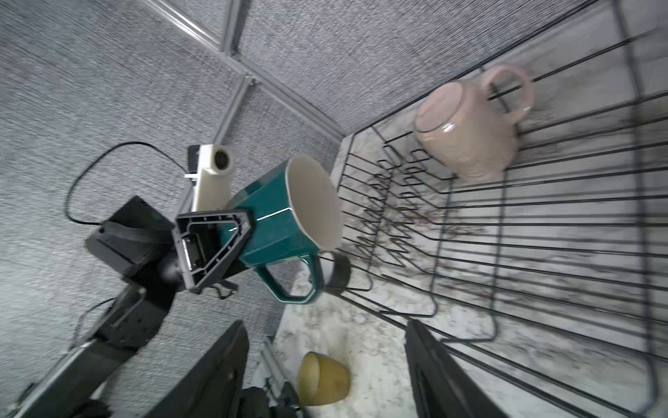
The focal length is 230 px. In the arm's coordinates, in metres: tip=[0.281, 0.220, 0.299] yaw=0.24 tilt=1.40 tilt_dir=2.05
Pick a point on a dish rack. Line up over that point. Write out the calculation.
Dish rack: pixel (537, 253)
Where the gripper would land: (586, 414)
Error right in the image ≈ 0.043 m, after correcting for the viewing angle (in raw pixels, the point is left of the landing spot)
Error up in the image ≈ 0.134 m
Image right, in the arm's axes = (cos(yaw), sin(yaw)) = (cos(0.24), sin(0.24)) = (0.971, 0.238)
Image up, in the arm's axes = (-sin(yaw), cos(yaw)) = (-0.238, 0.971)
Move = error right × image right + error up × image up = 0.043 × (0.971, 0.238) + 0.134 × (-0.238, 0.971) = (0.010, 0.140) m
New position = tip + move = (0.281, 0.220) + (0.010, 0.140) = (0.291, 0.360) m
Length of the move = √(0.010² + 0.140²) = 0.140 m
Lined up before the move (within 0.02 m)? 0.140 ≥ 0.02, so no
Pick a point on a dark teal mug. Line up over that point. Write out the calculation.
Dark teal mug: pixel (291, 199)
Where the gripper would land: (586, 414)
Error right in the image ≈ -0.033 m
Error up in the image ≈ 0.100 m
Image right, in the arm's axes = (cos(yaw), sin(yaw)) = (cos(0.24), sin(0.24)) = (0.971, 0.238)
Image up, in the arm's axes = (-sin(yaw), cos(yaw)) = (-0.238, 0.971)
Move = error right × image right + error up × image up = -0.033 × (0.971, 0.238) + 0.100 × (-0.238, 0.971) = (-0.056, 0.089) m
New position = tip + move = (0.281, 0.220) + (-0.056, 0.089) = (0.225, 0.309) m
Length of the move = √((-0.056)² + 0.089²) = 0.105 m
Lined up before the move (within 0.02 m)? 0.105 ≥ 0.02, so no
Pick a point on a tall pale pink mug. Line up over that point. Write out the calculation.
Tall pale pink mug: pixel (464, 132)
Where the gripper would land: (586, 414)
Error right in the image ≈ 0.070 m, after correcting for the viewing angle (in raw pixels, the point is left of the landing spot)
Error up in the image ≈ 0.229 m
Image right, in the arm's axes = (cos(yaw), sin(yaw)) = (cos(0.24), sin(0.24)) = (0.971, 0.238)
Image up, in the arm's axes = (-sin(yaw), cos(yaw)) = (-0.238, 0.971)
Move = error right × image right + error up × image up = 0.070 × (0.971, 0.238) + 0.229 × (-0.238, 0.971) = (0.013, 0.239) m
New position = tip + move = (0.281, 0.220) + (0.013, 0.239) = (0.294, 0.459) m
Length of the move = √(0.013² + 0.239²) = 0.239 m
Lined up before the move (within 0.02 m)? 0.239 ≥ 0.02, so no
